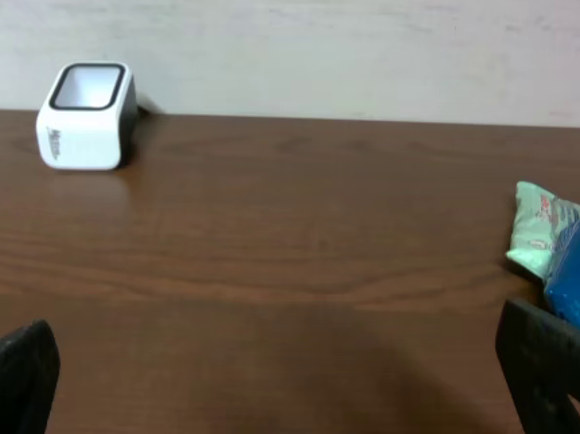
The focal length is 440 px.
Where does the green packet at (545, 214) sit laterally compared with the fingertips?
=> 23.7 cm to the right
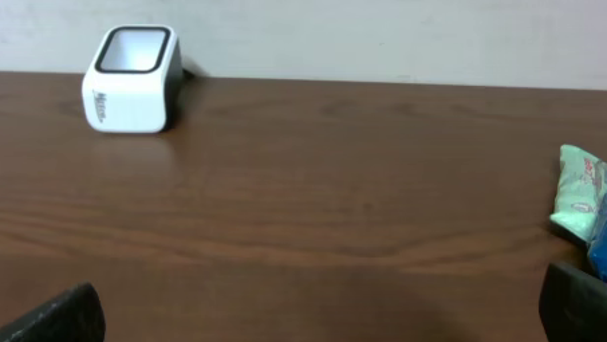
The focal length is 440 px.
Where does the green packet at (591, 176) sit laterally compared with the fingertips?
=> 24.0 cm to the right
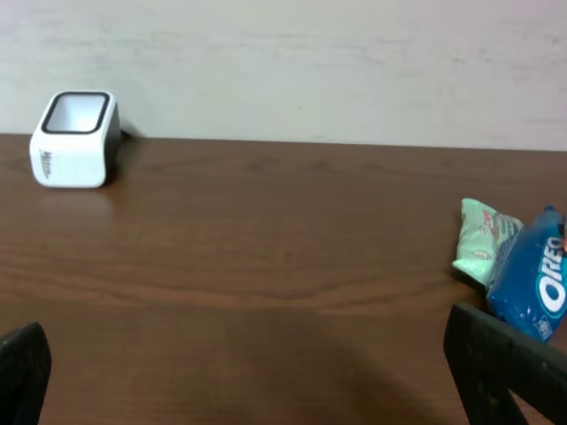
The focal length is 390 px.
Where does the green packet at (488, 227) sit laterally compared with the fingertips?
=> 23.8 cm to the right
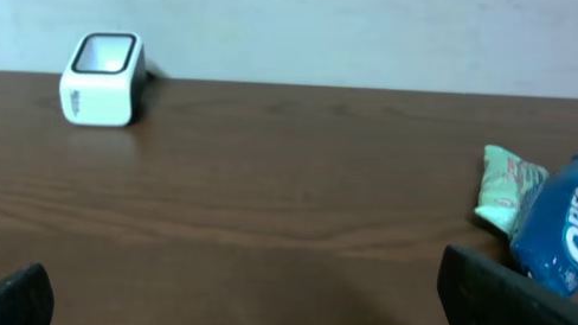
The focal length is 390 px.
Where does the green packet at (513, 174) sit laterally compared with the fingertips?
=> 26.1 cm to the right
